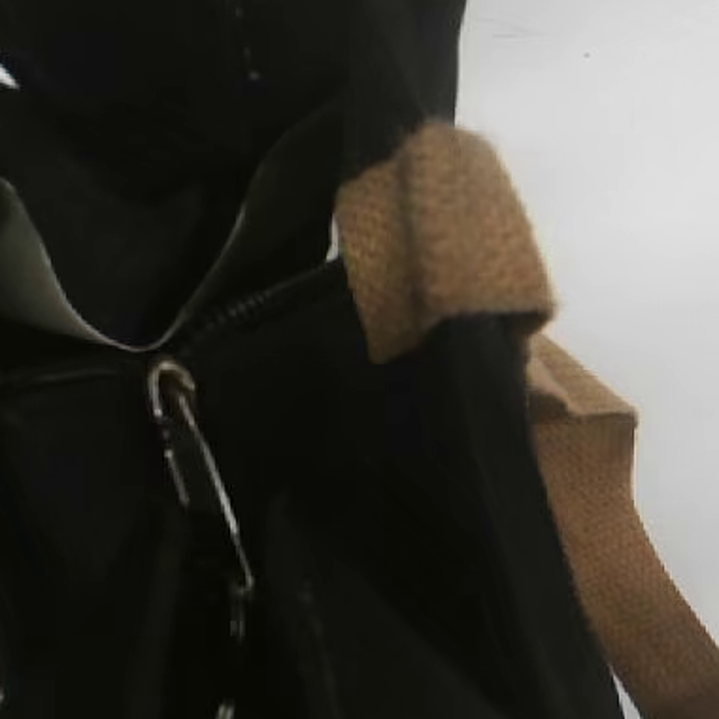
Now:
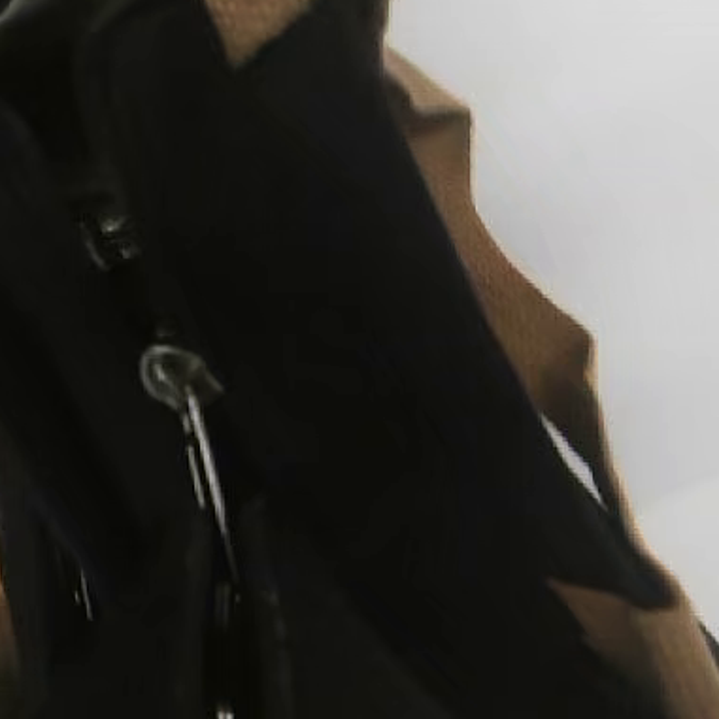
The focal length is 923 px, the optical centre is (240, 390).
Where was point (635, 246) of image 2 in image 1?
out of view
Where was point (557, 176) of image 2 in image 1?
[668, 426]
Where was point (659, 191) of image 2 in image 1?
out of view
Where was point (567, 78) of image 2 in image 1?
[679, 323]
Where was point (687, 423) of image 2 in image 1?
out of view
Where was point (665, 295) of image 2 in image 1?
out of view
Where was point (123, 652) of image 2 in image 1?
on the gripper
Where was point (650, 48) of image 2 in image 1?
out of view
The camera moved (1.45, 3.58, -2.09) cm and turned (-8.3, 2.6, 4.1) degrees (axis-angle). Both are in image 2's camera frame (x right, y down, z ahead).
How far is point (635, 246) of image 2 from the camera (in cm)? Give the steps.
Match in image 1: out of view, so can't triangulate
Estimated depth: about 35.6 cm
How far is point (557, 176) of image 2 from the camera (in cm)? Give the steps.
Match in image 1: (668, 426)
Lens distortion: small
Corrected for the turn = (668, 426) rotated by (8.3, -2.6, -4.1) degrees = (618, 264)
Shift in y = 264 - 176 = 88 px
Pixels from centre = 264 - 390 = -126 px
Depth = (focal length * move down - pixels from centre * move ahead) / shift = (923 * 3.58 - (-126) * (-2.09)) / 88 = (3304.34 - 263.34) / 88 = 3041 / 88 = 34.6 cm
